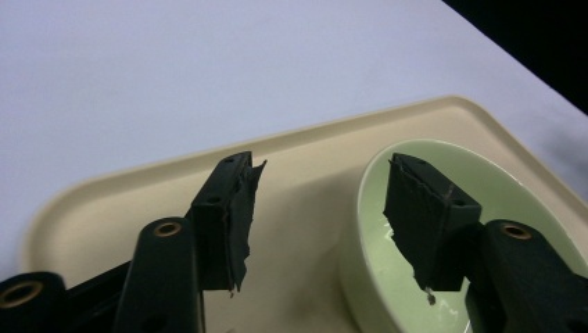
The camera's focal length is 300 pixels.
Prompt: Is the beige tray at pixel (305, 157) more distant from the camera than 20 inches? (Y/N)
Response: N.

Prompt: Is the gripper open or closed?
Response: The gripper is open, with a clear gap between its two fingers.

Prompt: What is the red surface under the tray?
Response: The surface under the tray isn't red; it is a pale bluish-white.

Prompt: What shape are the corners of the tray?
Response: The tray's corners are rounded.

